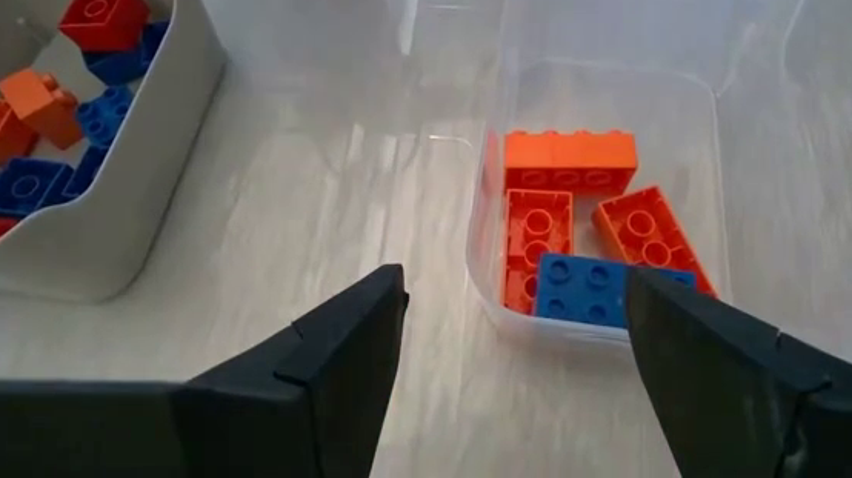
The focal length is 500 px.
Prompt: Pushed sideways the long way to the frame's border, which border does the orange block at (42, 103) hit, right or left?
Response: right

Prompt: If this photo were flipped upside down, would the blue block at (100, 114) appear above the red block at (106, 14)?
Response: yes

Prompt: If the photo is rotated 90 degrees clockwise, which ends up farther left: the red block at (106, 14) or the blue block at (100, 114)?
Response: the blue block

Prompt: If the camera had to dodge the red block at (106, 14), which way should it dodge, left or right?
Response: right

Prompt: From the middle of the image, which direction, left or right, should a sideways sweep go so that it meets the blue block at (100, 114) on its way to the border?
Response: left

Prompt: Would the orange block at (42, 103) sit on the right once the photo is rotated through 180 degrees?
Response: yes

